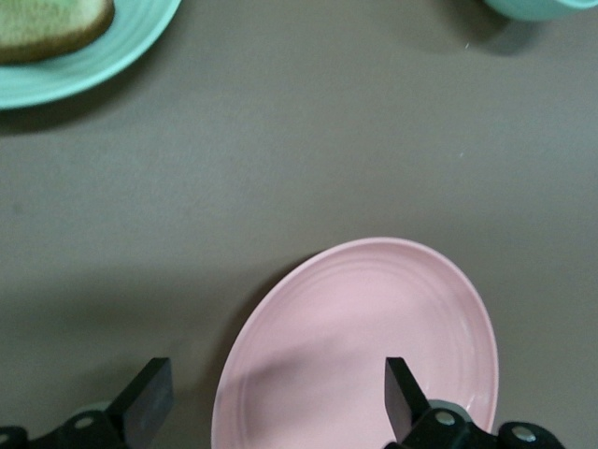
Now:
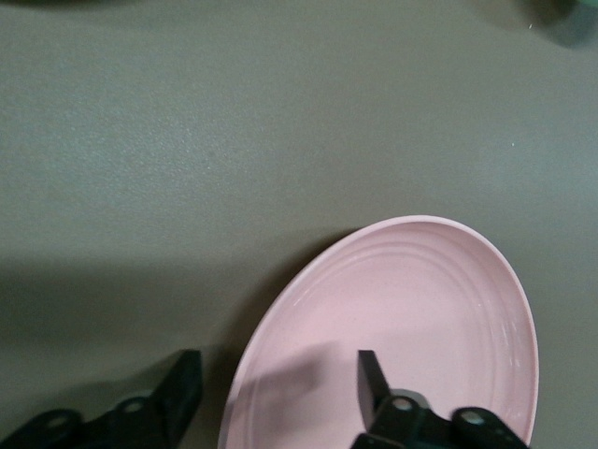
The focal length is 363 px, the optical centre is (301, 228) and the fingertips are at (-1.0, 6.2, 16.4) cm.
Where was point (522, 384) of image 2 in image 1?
[485, 369]
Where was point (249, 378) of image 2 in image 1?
[236, 377]
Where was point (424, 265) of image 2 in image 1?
[382, 274]
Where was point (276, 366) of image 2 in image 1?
[262, 365]
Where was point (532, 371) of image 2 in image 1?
[491, 357]
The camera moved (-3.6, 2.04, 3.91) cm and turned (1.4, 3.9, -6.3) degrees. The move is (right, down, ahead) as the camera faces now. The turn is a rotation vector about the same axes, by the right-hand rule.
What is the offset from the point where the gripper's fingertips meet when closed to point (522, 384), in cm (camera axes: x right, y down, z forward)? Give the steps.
In image 1: (485, 369)
Lens distortion: small
Corrected for the turn = (485, 369) rotated by (-1.4, -3.9, 6.3) degrees = (440, 393)
Parallax in x = 440 - 522 = -82 px
Pixels from centre = 440 - 301 = 139 px
Depth = (focal length × move right - pixels from centre × move ahead) / parallax = (363 × (-3.6) - 139 × 3.91) / (-82) = (-1306.8 - 543.49) / (-82) = -1850.29 / (-82) = 22.6 cm
Right of the camera ≈ 13.9 cm
Down from the camera ≈ 9.8 cm
From the fingertips = (right, down, depth) - fingertips = (13.9, 9.8, 22.6) - (-1.0, 6.2, 16.4) = (14.9, 3.6, 6.2) cm
Between the fingers? no
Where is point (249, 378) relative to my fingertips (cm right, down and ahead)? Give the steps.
In image 1: (236, 377)
Lens distortion: small
Corrected for the turn = (236, 377) rotated by (-1.4, -3.9, 6.3) degrees = (192, 380)
Parallax in x = 192 - 249 = -57 px
Pixels from centre = 192 - 301 = -109 px
Depth = (focal length × move right - pixels from centre × move ahead) / parallax = (363 × (-3.6) - (-109) × 3.91) / (-57) = (-1306.8 - (-426.19)) / (-57) = -880.61 / (-57) = 15.4 cm
Right of the camera = (x - centre x) × depth / focal length = (249 - 301) × 15.4 / 363 = -2.2 cm
Down from the camera = (y - centre y) × depth / focal length = (378 - 228) × 15.4 / 363 = 6.4 cm
From the fingertips = (right, down, depth) - fingertips = (-2.2, 6.4, 15.4) - (-1.0, 6.2, 16.4) = (-1.2, 0.2, -1.0) cm
Between the fingers? yes
